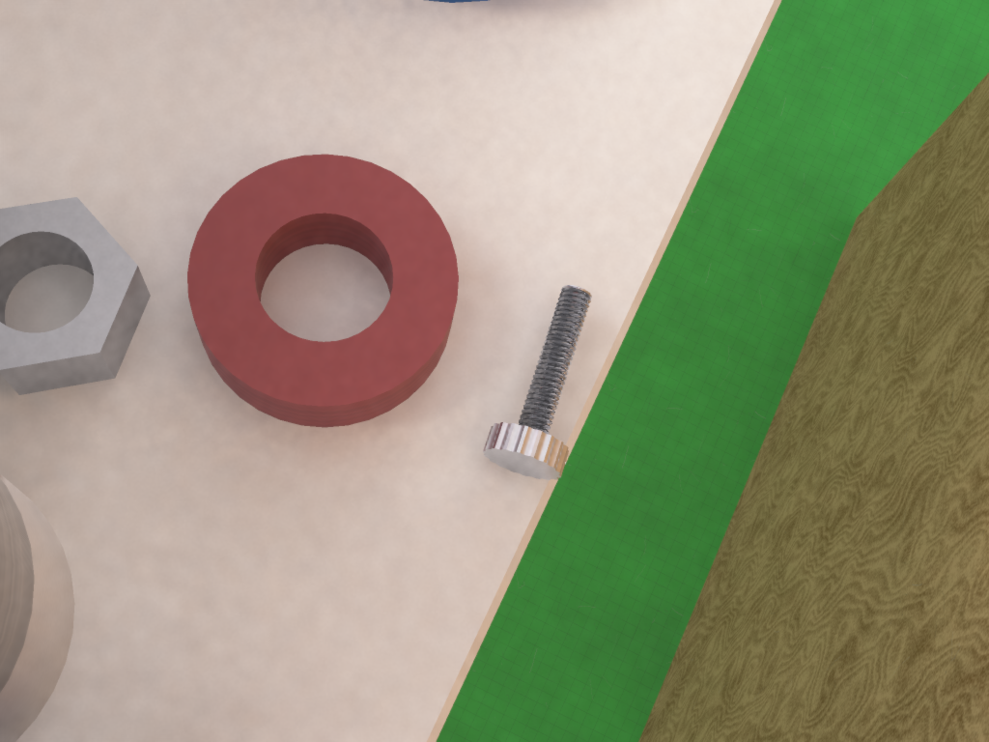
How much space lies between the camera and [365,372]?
299 mm

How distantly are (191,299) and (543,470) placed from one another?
3.54 inches

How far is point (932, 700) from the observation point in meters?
0.462

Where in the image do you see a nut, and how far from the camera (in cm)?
(105, 312), 29.6 cm

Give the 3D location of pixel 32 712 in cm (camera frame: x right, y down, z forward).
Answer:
(-10.0, 7.4, 28.2)

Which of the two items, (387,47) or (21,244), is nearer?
(21,244)

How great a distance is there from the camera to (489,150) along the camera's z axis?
13.39 inches

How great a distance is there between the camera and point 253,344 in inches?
11.75

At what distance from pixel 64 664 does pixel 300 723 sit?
0.054 metres

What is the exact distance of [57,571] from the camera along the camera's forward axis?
283 millimetres

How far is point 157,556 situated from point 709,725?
520 mm

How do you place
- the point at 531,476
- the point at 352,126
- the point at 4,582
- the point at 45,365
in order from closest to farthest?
the point at 4,582, the point at 45,365, the point at 531,476, the point at 352,126

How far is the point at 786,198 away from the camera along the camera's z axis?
1064 mm

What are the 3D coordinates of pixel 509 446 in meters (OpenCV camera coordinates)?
(0.003, 0.017, 0.299)

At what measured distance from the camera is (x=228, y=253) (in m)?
0.304

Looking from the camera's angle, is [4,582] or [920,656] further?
[920,656]

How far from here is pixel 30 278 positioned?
0.317 metres

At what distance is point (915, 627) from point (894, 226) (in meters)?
0.454
